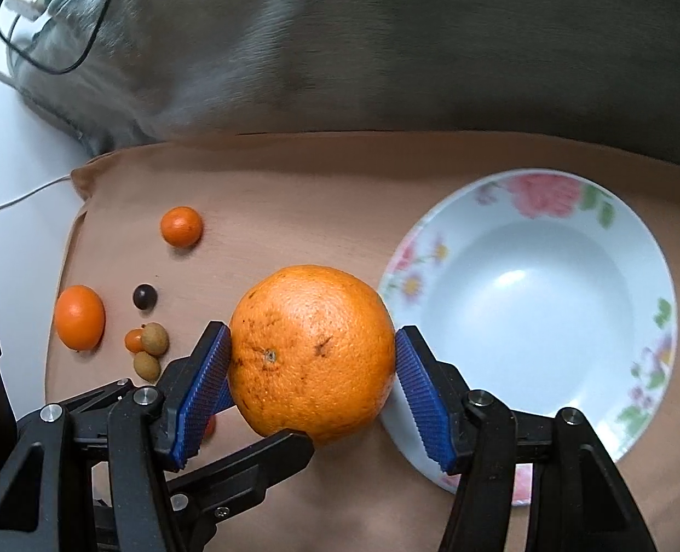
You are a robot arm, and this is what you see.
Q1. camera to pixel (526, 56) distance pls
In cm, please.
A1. 11.5 cm.

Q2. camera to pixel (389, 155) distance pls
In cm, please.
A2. 22.3 cm.

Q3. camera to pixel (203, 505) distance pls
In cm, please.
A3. 7.7 cm.

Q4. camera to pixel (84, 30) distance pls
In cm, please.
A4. 13.0 cm.

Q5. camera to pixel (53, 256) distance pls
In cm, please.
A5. 35.0 cm.

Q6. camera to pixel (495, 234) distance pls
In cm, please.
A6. 17.7 cm.

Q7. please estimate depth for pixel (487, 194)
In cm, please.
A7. 17.1 cm.

